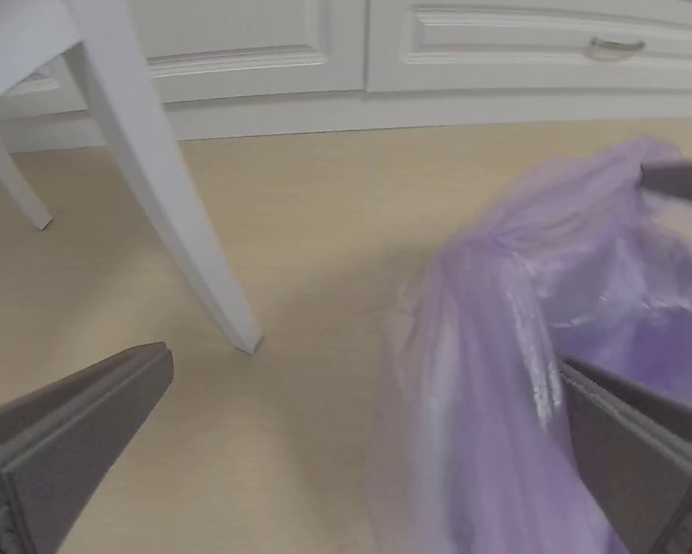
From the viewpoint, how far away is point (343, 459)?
36.3cm

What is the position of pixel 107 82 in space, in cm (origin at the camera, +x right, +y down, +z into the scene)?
(-9.9, -7.4, 12.7)

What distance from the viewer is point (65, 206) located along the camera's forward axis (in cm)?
49.9

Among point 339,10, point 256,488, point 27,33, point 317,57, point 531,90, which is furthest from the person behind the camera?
point 531,90

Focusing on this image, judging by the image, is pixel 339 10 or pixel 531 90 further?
pixel 531 90

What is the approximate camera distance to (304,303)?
0.439 m

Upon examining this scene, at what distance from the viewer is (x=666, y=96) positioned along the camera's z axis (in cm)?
54.4

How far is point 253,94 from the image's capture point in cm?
48.7

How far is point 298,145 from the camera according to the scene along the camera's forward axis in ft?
1.838

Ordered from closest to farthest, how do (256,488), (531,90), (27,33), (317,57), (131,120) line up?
(27,33) < (131,120) < (256,488) < (317,57) < (531,90)

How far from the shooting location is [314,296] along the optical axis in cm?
44.4

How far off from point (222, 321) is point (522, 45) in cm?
51.7

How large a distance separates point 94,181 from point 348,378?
0.473 meters

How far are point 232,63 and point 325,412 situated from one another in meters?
0.432

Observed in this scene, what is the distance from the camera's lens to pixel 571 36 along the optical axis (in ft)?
1.411

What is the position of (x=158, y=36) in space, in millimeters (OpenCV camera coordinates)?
(-242, -290, 388)

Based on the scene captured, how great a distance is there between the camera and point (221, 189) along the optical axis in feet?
1.697

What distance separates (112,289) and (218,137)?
28.3cm

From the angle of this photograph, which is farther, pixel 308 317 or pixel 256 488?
pixel 308 317

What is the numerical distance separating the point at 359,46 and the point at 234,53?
16.6 cm

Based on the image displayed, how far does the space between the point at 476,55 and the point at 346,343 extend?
0.416m

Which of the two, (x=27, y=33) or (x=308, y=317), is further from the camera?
(x=308, y=317)

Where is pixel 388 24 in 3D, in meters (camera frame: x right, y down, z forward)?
(0.055, -0.309, 0.407)
